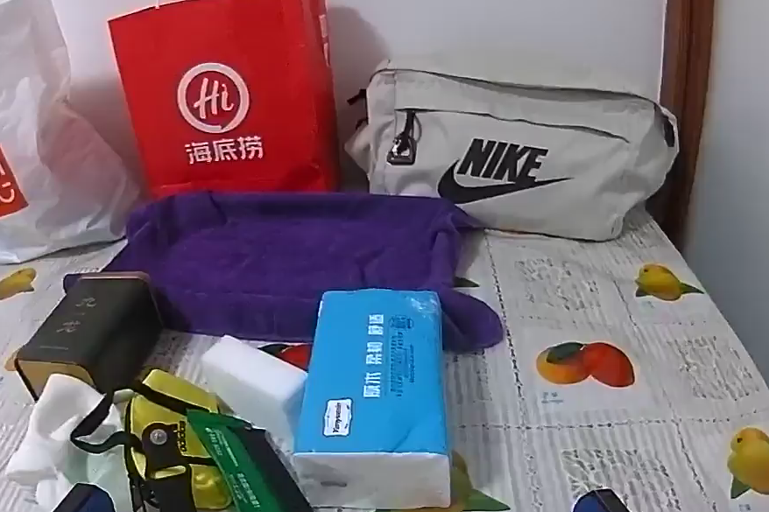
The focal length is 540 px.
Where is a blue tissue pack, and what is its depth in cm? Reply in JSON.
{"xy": [372, 426], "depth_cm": 30.1}
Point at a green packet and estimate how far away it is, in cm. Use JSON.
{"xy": [255, 501], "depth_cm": 30.3}
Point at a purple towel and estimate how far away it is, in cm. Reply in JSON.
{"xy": [250, 264], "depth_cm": 55.1}
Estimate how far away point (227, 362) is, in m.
0.367
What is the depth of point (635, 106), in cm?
49.8
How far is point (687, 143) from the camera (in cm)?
62.0
